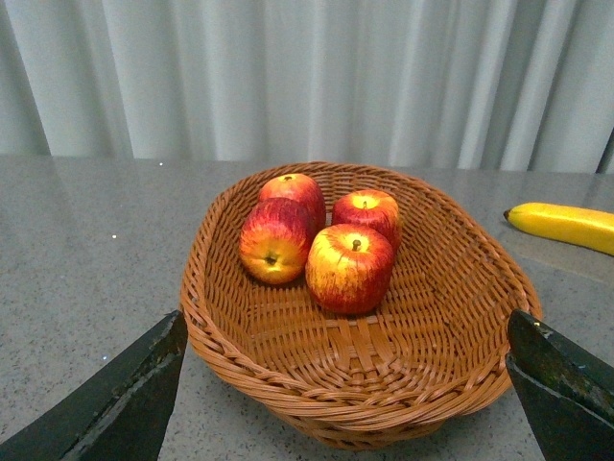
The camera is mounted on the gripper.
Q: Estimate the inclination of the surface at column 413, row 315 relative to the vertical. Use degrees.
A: 88
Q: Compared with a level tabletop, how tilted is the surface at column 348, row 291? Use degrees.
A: 88
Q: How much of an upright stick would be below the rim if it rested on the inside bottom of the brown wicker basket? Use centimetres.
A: 5.7
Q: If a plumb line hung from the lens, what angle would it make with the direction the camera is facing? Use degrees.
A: 62
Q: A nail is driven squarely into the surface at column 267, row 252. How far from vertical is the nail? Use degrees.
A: 86
